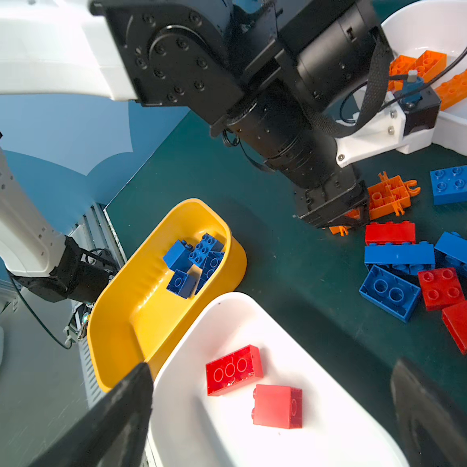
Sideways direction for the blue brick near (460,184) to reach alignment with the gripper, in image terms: left.
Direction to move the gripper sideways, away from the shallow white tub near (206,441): right.
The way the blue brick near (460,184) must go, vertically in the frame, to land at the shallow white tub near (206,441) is down.
